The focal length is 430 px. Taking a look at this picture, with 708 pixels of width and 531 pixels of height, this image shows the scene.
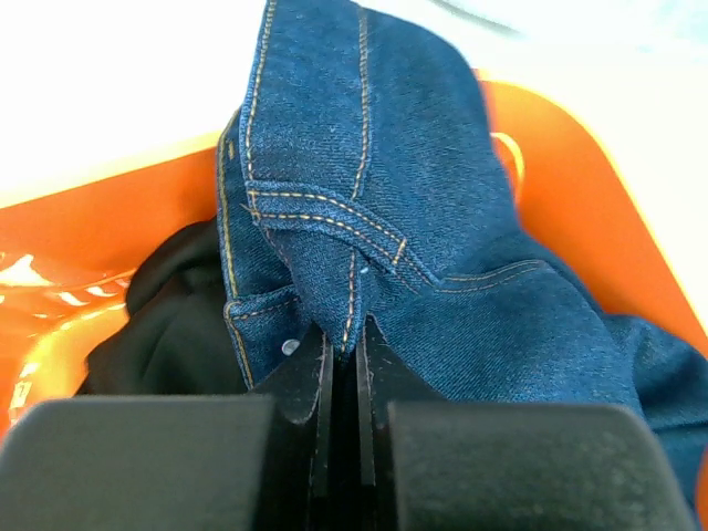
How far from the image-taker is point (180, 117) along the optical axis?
35.9 centimetres

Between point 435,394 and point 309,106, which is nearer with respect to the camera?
point 435,394

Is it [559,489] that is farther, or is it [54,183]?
[54,183]

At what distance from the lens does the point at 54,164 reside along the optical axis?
1.070 feet

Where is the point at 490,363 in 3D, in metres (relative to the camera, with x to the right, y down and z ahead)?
(0.047, 0.033, 0.150)

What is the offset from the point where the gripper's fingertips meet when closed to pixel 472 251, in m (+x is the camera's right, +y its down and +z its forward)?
(0.047, -0.026, 0.018)

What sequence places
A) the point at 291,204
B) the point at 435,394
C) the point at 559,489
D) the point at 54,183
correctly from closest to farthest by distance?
the point at 559,489, the point at 435,394, the point at 291,204, the point at 54,183

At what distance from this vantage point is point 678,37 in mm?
326

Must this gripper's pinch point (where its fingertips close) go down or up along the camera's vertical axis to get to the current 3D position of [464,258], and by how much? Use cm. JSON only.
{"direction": "up", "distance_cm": 2.4}

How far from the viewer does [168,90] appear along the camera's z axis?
0.363 m

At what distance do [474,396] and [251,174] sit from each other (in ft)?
0.323

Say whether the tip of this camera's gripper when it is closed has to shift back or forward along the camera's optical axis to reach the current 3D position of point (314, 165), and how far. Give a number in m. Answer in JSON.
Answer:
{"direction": "back", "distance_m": 0.027}

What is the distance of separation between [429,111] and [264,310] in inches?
3.68

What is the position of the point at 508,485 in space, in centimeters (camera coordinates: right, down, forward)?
(1.1, 1.5, 3.0)

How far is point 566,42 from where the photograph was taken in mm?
373

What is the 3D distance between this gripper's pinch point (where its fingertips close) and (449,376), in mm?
37

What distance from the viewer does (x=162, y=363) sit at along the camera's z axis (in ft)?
0.664

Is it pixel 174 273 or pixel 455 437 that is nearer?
pixel 455 437

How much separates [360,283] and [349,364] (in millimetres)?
21

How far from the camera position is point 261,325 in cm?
13.0

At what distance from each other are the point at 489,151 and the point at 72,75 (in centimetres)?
35.1

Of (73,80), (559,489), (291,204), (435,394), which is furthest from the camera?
(73,80)

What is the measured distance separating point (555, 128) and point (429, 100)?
127mm

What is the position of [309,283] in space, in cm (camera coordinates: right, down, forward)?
(-1.2, 0.4, 11.3)

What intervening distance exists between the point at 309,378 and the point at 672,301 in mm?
233

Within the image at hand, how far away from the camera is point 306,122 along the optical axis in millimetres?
129

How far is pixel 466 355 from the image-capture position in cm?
14.9
